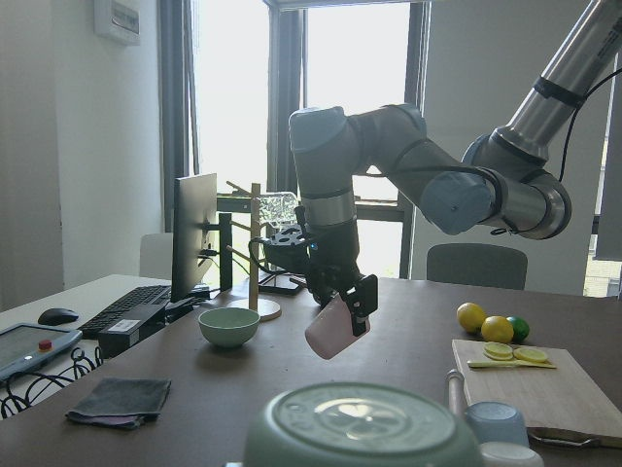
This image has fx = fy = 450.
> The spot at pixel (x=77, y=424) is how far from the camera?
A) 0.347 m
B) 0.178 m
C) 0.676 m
C)
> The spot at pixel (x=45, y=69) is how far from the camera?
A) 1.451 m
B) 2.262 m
B)
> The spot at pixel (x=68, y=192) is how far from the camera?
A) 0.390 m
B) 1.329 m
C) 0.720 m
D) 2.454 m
D)
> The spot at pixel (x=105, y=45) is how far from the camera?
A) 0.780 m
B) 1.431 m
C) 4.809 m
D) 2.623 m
D)
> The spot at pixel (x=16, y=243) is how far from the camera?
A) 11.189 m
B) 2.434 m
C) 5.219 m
B)
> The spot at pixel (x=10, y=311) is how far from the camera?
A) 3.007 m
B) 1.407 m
B)
